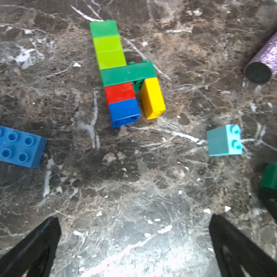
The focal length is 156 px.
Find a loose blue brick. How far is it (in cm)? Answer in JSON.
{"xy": [6, 144], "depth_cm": 15.8}
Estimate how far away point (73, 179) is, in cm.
17.9
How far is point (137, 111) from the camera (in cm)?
17.1
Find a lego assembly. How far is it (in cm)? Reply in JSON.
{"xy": [125, 74], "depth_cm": 17.7}
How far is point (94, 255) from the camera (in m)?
0.169
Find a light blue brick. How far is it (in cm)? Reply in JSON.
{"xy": [223, 141], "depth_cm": 18.1}
